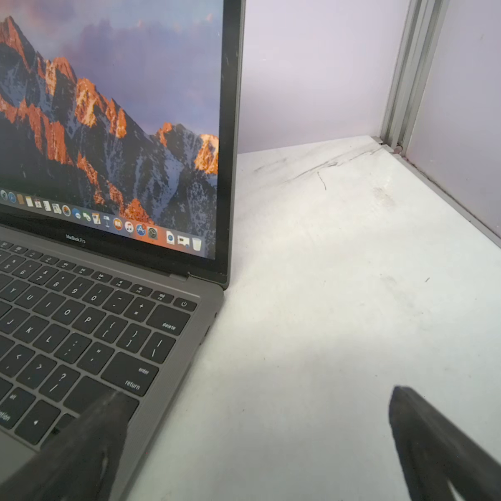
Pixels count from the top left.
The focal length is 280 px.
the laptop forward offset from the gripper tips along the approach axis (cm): 10.4
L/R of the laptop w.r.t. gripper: left
